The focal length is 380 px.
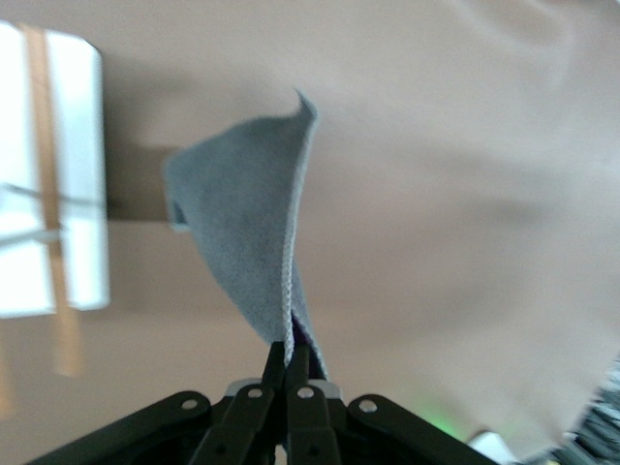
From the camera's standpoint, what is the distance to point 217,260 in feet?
0.59

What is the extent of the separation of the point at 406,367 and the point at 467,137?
1.359ft

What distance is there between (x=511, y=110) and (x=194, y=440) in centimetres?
59.1

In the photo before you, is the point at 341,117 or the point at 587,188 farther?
the point at 587,188

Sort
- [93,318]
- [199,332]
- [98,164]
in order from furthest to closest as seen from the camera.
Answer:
[199,332] → [93,318] → [98,164]

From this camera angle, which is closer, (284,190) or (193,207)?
(284,190)

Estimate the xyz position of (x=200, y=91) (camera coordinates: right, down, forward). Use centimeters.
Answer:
(-10.3, -13.3, 34.2)

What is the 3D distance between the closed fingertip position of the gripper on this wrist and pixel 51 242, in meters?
0.19

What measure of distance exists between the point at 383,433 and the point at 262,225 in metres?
0.10

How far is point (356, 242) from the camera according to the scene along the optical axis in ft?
1.66

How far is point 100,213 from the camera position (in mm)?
342

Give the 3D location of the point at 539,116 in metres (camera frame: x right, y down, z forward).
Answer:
(0.349, -0.185, 0.574)

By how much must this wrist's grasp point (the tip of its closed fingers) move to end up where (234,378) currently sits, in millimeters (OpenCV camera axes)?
(-94, 127, 336)

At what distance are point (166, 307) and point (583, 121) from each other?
71.3cm

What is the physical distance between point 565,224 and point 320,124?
599 millimetres

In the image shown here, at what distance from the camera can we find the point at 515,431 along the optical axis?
1.09 metres

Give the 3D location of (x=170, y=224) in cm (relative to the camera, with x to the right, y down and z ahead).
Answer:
(-14.3, -1.3, 37.8)

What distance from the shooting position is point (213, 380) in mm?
486

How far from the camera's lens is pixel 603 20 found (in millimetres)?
553

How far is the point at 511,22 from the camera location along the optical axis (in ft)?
1.57

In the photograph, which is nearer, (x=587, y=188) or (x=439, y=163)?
(x=439, y=163)

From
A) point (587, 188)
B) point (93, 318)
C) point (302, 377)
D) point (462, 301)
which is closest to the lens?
point (302, 377)

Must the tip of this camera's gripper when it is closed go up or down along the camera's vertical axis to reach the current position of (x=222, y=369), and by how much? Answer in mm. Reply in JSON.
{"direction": "down", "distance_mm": 110}

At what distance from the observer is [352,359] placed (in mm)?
600

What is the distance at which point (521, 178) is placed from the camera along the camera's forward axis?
616 mm

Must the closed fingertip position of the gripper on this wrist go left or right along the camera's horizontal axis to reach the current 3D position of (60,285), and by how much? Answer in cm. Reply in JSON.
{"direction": "left", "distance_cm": 16.7}

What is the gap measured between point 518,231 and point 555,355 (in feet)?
1.77
